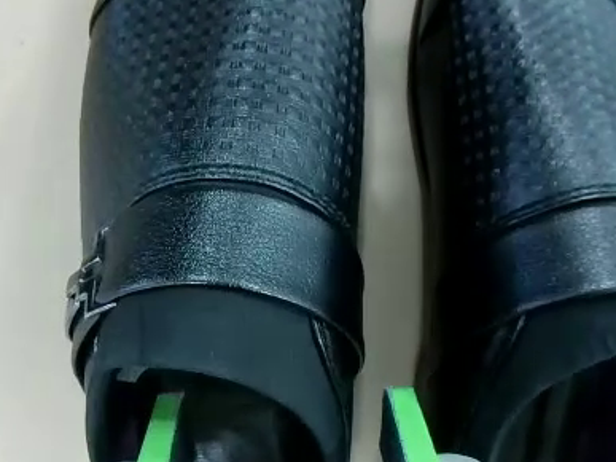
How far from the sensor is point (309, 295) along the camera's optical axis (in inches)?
4.72

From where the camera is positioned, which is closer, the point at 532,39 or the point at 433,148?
the point at 532,39

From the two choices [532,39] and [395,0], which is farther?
[395,0]

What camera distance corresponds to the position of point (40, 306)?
0.666 ft

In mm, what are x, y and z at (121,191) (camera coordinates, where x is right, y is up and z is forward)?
(-43, 9, 130)

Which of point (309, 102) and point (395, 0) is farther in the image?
point (395, 0)

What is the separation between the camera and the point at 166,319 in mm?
109

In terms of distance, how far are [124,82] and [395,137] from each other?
0.325 ft

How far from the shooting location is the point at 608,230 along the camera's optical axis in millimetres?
124

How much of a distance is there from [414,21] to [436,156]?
2.14 inches

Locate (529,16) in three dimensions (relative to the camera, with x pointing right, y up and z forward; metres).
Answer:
(0.065, 0.062, 0.152)

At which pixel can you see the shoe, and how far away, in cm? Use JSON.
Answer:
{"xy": [225, 182], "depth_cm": 12.4}

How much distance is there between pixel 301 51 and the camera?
5.55 inches

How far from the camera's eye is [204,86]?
134mm

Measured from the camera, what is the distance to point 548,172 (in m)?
0.137

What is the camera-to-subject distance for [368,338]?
21.5 centimetres

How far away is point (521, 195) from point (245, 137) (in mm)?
69

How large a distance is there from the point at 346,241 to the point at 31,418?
0.162 metres
